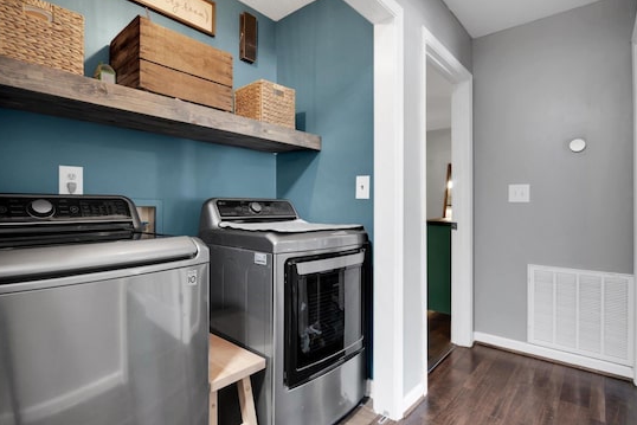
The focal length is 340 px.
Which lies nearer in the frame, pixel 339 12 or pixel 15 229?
pixel 15 229

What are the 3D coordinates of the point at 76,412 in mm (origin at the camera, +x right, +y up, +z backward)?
(-617, -508, -844)

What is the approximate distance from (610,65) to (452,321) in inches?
83.7

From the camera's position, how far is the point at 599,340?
2350mm

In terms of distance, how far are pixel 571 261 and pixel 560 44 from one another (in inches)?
61.5

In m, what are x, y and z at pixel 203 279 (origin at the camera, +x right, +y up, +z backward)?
(-0.39, -0.23, -1.13)

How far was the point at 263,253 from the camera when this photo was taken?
144cm

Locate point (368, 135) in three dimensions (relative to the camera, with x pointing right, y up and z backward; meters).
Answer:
(0.29, 0.45, -1.95)

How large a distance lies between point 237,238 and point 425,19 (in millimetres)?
1754

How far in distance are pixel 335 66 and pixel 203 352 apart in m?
1.79

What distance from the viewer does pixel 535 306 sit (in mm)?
2576

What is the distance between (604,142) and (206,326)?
2735 millimetres

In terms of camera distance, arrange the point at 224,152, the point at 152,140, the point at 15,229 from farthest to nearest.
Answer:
the point at 224,152, the point at 152,140, the point at 15,229

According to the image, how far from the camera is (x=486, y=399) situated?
1.99 metres

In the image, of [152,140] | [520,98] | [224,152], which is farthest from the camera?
[520,98]

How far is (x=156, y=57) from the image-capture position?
4.42 feet

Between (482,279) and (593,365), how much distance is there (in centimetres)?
83

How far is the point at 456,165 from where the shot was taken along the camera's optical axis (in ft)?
9.12

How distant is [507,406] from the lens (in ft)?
6.31

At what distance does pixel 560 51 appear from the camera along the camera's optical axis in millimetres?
2472

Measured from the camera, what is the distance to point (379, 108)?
181cm

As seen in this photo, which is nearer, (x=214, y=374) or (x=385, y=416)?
(x=214, y=374)

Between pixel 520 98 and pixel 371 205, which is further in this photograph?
pixel 520 98
